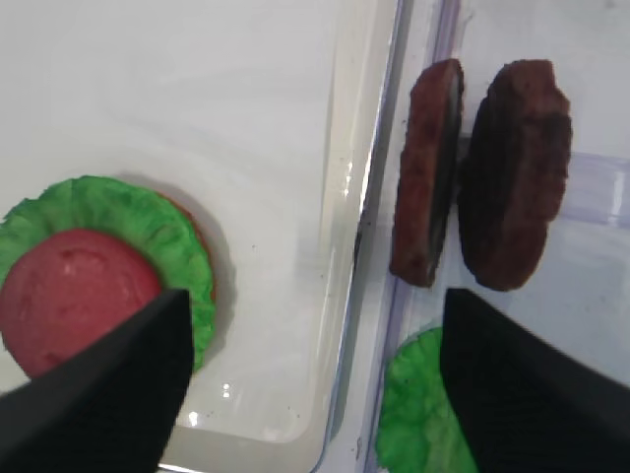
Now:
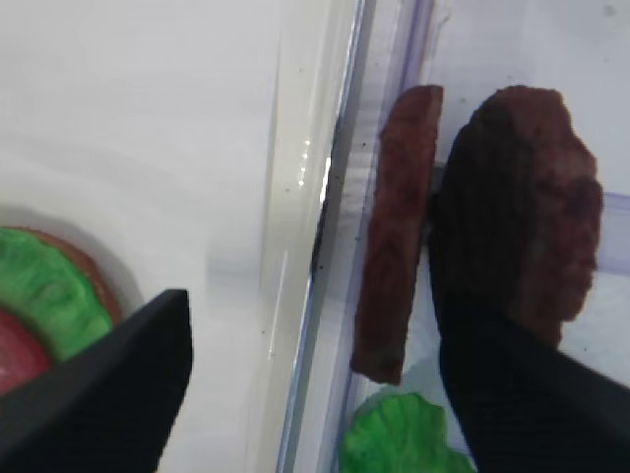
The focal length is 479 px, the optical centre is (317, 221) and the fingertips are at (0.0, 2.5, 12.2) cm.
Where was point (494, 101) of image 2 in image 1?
[502, 72]
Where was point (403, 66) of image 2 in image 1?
[434, 57]
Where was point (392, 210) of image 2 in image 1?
[417, 141]
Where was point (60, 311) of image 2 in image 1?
[170, 249]
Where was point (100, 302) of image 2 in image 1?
[200, 242]
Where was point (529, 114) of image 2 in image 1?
[522, 75]
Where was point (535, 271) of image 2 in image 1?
[523, 181]
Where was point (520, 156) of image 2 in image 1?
[516, 106]
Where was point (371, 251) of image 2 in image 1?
[402, 173]
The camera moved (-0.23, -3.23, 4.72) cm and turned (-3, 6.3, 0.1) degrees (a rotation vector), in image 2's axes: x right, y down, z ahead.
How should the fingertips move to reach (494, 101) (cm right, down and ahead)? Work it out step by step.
In image 1: (502, 72)
Lens distortion: small
Corrected for the turn = (502, 72) rotated by (3, -6.3, -0.1) degrees = (446, 50)
Shift in y = 50 - 101 = -51 px
Pixels from centre = 50 - 221 = -171 px
Depth = (focal length * move down - pixels from centre * move ahead) / shift = (479 * (-3.23) - (-171) * 4.72) / (-51) = (-1547.17 - (-807.12)) / (-51) = -740.05 / (-51) = 14.5 cm
Right of the camera = (x - centre x) * depth / focal length = (494 - 317) * 14.5 / 479 = 5.4 cm
Down from the camera = (y - centre y) * depth / focal length = (101 - 221) * 14.5 / 479 = -3.6 cm
From the fingertips = (right, down, depth) - fingertips = (5.4, -3.6, 14.5) - (0.0, 2.5, 12.2) = (5.4, -6.1, 2.3) cm
Between the fingers? no
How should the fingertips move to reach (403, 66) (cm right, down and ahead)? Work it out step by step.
In image 1: (434, 57)
Lens distortion: small
Corrected for the turn = (434, 57) rotated by (3, -6.3, -0.1) degrees = (381, 32)
Shift in y = 32 - 66 = -34 px
Pixels from centre = 32 - 221 = -189 px
Depth = (focal length * move down - pixels from centre * move ahead) / shift = (479 * (-3.23) - (-189) * 4.72) / (-34) = (-1547.17 - (-892.08)) / (-34) = -655.09 / (-34) = 19.3 cm
Right of the camera = (x - centre x) * depth / focal length = (403 - 317) * 19.3 / 479 = 3.5 cm
Down from the camera = (y - centre y) * depth / focal length = (66 - 221) * 19.3 / 479 = -6.2 cm
From the fingertips = (right, down, depth) - fingertips = (3.5, -6.2, 19.3) - (0.0, 2.5, 12.2) = (3.5, -8.7, 7.1) cm
Between the fingers? no
